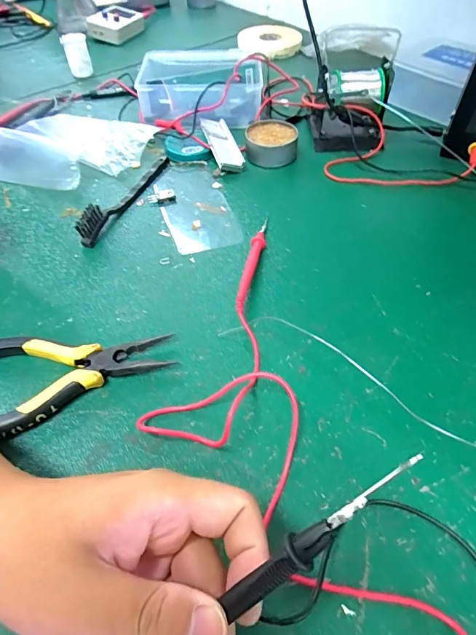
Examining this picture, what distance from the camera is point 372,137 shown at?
0.522 m

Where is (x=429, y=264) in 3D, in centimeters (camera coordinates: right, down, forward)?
(18.5, -5.1, 39.2)

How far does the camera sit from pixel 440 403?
30.1cm

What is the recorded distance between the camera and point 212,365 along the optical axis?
0.324 meters

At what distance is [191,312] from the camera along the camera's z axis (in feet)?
1.172

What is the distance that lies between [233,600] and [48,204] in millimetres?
432

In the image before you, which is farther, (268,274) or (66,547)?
(268,274)

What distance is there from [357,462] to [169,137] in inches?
17.50

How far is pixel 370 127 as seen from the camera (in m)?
0.522

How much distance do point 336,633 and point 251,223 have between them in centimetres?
34.7

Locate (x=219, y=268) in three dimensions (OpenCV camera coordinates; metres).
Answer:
(-0.018, -0.047, 0.390)

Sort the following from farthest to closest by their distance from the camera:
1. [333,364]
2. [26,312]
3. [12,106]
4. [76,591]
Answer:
[12,106]
[26,312]
[333,364]
[76,591]

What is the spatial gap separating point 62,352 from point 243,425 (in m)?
0.150

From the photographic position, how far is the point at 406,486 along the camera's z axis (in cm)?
26.3

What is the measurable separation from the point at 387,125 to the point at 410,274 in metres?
0.233

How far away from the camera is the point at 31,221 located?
0.437 metres

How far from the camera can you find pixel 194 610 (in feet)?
0.495

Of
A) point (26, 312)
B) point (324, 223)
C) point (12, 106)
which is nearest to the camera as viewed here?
point (26, 312)

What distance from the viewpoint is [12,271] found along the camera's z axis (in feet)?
1.281

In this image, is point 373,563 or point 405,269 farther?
point 405,269

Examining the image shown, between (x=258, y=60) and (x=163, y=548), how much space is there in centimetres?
61.1

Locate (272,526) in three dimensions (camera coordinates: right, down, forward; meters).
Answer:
(0.021, 0.128, 0.249)

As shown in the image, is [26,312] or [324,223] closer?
[26,312]
